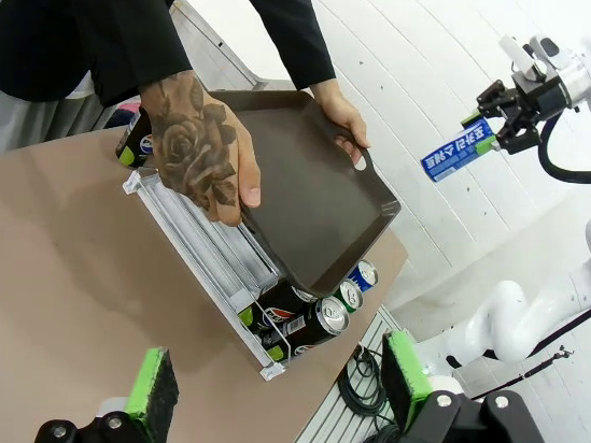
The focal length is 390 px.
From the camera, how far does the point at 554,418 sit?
6.141ft

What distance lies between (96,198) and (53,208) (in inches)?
2.91

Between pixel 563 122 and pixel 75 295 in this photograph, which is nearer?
pixel 75 295

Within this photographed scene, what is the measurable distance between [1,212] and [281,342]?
0.435m

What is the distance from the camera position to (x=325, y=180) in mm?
642

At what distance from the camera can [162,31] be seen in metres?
0.357

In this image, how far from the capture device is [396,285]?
223.8 cm

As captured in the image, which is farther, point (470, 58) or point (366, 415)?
point (470, 58)

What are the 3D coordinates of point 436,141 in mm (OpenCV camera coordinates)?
(725, -414, 1894)

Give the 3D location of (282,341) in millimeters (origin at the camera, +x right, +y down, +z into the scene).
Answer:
(-18, 174, 548)

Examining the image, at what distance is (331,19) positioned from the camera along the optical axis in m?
1.936

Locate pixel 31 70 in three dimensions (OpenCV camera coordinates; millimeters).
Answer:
(-460, -268, 537)

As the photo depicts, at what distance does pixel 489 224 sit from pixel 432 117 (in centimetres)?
62.9

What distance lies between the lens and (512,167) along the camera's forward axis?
5.657 feet

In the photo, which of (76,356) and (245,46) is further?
(245,46)

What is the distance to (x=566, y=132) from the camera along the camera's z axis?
151.4 centimetres

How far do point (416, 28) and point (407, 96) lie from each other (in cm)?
36.1

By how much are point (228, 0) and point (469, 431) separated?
1.692 meters

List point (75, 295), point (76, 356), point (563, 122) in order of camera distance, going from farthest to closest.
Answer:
point (563, 122), point (75, 295), point (76, 356)

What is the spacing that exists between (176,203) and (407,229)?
5.593 ft

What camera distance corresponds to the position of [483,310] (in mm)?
923

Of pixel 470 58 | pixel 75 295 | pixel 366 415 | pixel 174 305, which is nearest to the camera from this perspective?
pixel 75 295

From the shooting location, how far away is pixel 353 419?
32.44 inches
